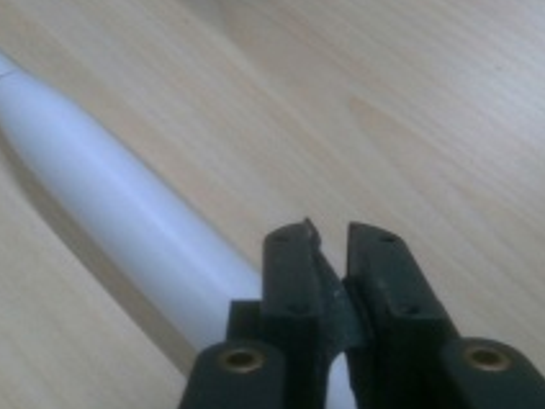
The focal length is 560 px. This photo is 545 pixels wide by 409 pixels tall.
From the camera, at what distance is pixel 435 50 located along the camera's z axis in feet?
0.780

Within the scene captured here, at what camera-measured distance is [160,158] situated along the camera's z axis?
188 mm

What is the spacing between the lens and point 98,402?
14.3 cm

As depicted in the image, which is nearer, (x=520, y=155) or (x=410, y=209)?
(x=410, y=209)

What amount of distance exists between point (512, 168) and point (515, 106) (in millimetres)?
33

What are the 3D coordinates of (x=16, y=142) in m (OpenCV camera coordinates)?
(-0.078, -0.019, 0.172)

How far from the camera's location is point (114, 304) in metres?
0.158

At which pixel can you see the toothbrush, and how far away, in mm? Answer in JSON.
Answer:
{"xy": [119, 199], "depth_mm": 154}

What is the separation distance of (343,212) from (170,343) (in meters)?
0.071

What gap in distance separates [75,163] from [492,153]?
0.148 m

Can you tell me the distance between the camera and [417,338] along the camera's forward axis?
0.073 metres

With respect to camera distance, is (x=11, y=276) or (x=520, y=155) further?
(x=520, y=155)

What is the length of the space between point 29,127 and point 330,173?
0.097 m

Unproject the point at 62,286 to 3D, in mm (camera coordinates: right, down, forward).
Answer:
(-60, 24, 159)

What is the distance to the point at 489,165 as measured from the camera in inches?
8.15

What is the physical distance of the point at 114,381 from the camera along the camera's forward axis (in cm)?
14.6

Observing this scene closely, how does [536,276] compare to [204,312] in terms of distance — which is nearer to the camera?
[204,312]

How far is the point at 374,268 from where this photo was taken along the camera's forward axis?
8.5 cm
